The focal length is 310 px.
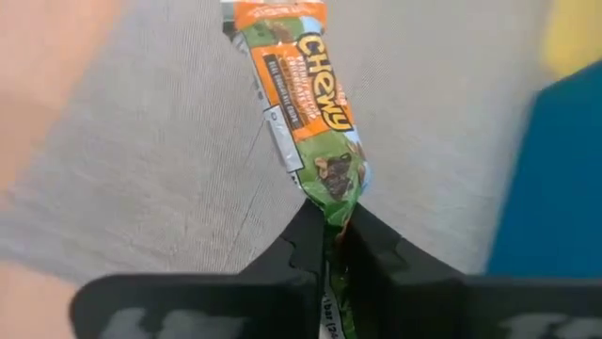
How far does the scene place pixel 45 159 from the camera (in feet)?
0.440

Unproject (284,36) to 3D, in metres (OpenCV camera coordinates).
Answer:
(-0.005, -0.042, 0.098)

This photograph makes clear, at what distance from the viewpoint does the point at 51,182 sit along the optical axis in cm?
13.4

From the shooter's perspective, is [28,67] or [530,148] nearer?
[28,67]

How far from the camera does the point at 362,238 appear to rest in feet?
0.248

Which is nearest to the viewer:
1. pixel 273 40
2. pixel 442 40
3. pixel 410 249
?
pixel 410 249

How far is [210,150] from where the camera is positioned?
15.4 cm

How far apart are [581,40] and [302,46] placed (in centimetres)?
26.5

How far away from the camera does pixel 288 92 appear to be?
9.8cm

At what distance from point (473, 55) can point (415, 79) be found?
0.053m

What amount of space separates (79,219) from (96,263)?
0.021 meters

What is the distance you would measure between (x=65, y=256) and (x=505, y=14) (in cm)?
30.4

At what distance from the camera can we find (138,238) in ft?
0.463

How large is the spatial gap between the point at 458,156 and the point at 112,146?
195 mm

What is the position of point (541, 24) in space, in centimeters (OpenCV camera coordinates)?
(18.0, -10.8, 22.8)

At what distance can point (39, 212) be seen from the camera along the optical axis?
13.2 centimetres

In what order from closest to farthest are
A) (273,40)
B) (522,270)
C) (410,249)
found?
(410,249) → (273,40) → (522,270)

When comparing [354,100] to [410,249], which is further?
[354,100]

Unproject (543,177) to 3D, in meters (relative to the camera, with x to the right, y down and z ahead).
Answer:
(0.148, 0.006, 0.185)

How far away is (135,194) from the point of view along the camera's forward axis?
0.143 m

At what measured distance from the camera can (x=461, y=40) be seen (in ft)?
0.673

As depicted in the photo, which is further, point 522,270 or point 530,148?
point 530,148

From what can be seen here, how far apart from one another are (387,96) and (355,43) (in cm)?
3.7
